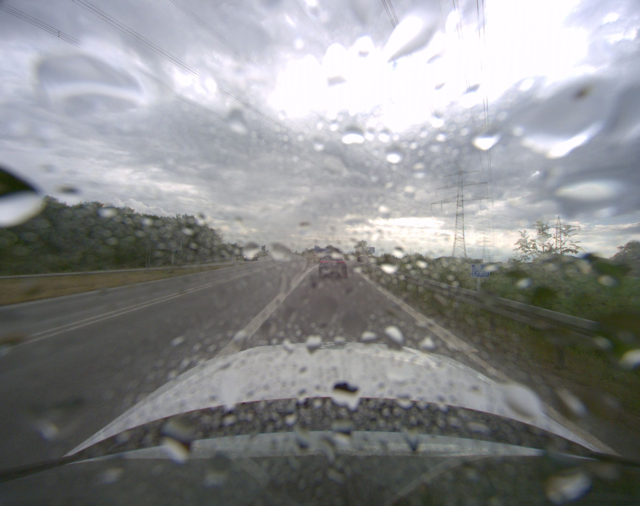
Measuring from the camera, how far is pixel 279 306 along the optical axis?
6677 mm

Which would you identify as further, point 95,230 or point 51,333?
point 95,230

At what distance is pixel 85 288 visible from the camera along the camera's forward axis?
11063 mm

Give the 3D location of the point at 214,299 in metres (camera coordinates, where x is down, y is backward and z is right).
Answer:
(1.53, -7.74, -3.55)

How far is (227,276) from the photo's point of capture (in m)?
15.1

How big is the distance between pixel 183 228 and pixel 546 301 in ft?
177

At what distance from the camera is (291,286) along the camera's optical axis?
34.4 ft

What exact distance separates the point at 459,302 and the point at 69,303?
1130 centimetres

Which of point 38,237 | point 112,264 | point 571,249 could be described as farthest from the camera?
point 38,237

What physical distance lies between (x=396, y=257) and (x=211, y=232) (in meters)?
48.4

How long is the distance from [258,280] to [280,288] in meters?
3.59

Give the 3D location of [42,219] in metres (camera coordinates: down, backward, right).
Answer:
(-10.22, -76.20, -89.68)

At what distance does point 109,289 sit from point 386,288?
12.1 metres

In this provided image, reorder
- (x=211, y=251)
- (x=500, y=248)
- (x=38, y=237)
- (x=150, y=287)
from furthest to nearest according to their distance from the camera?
(x=38, y=237)
(x=211, y=251)
(x=150, y=287)
(x=500, y=248)

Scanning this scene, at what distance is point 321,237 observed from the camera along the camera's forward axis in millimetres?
38028

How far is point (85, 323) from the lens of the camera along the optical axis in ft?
17.4

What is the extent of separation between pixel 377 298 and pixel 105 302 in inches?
347

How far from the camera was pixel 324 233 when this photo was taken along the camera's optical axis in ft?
125

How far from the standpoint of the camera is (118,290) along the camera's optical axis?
10327 millimetres

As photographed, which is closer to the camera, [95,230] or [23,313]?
[23,313]

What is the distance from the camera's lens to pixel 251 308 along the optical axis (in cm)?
654

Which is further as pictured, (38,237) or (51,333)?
(38,237)

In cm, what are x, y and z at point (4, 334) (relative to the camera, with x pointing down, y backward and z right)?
(161, -467, -625)
